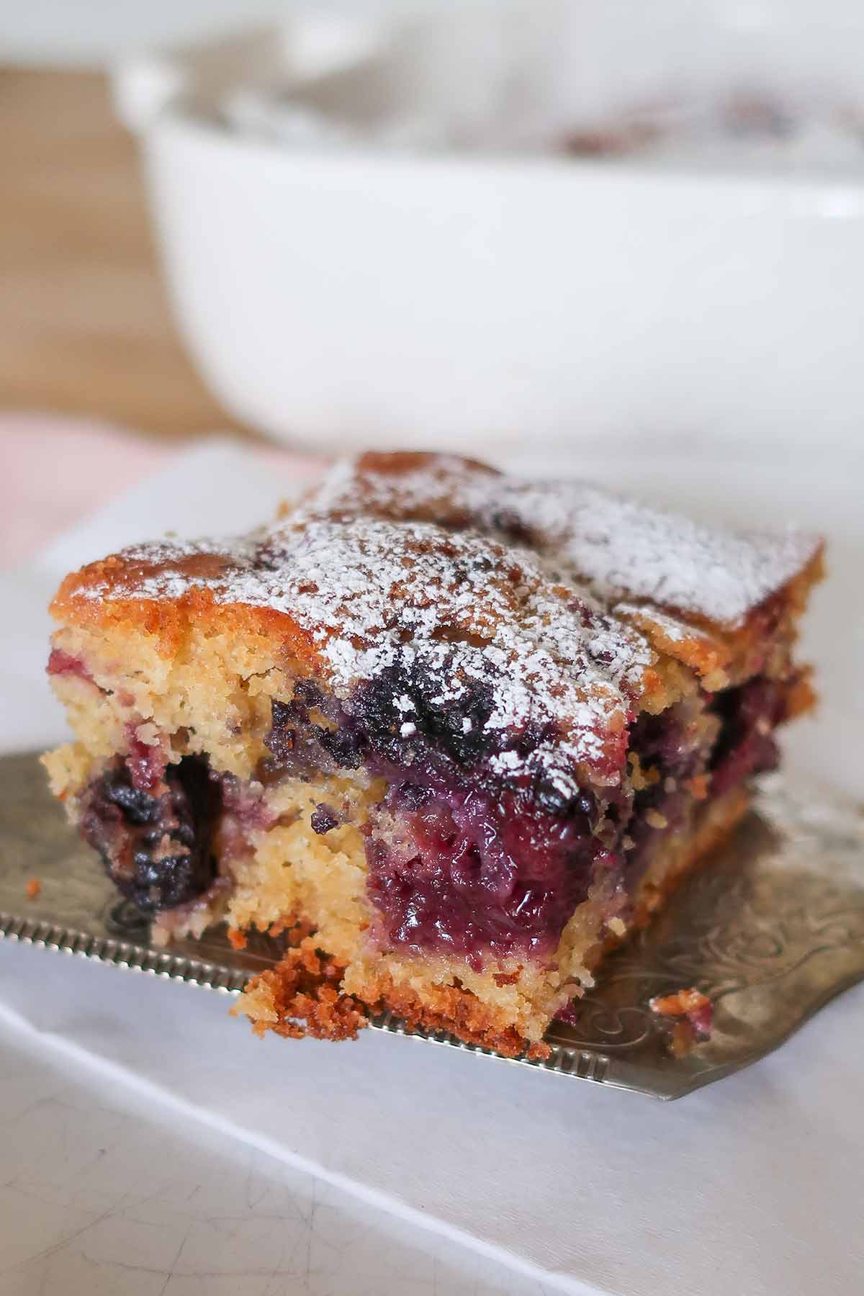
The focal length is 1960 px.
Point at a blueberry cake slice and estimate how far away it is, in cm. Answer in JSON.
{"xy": [424, 734], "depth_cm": 21.0}
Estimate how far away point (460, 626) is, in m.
0.216
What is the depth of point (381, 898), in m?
0.220
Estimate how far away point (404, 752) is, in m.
0.212
